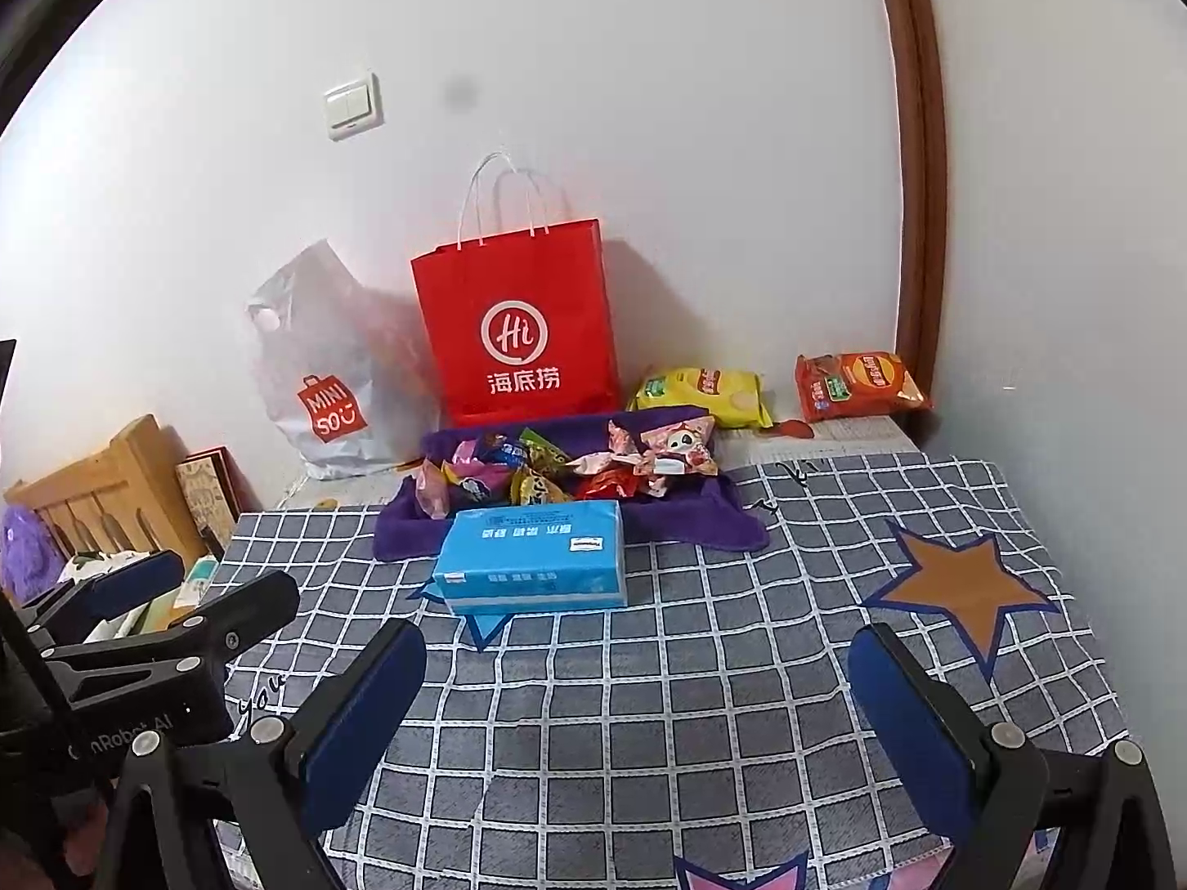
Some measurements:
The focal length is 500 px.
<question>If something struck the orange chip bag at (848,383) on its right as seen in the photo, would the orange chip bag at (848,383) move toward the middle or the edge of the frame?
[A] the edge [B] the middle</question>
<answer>[B] the middle</answer>
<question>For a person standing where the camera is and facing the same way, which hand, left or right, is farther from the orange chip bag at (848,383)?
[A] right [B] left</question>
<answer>[B] left</answer>
